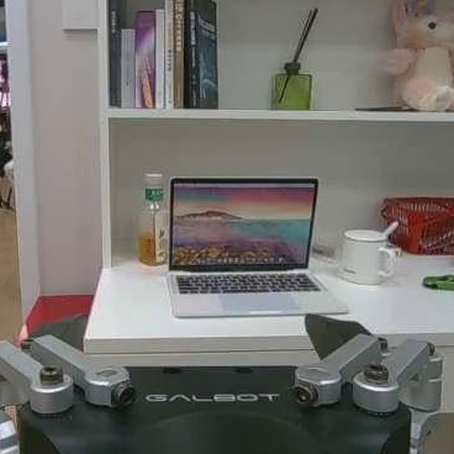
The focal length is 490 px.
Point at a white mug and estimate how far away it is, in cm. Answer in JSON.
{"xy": [369, 258], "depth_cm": 97.0}
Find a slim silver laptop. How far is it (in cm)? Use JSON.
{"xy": [239, 231], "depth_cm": 99.7}
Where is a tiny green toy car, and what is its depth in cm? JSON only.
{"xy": [439, 283], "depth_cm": 96.0}
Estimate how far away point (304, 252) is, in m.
1.023
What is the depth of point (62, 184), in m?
1.275
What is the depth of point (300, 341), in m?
0.761
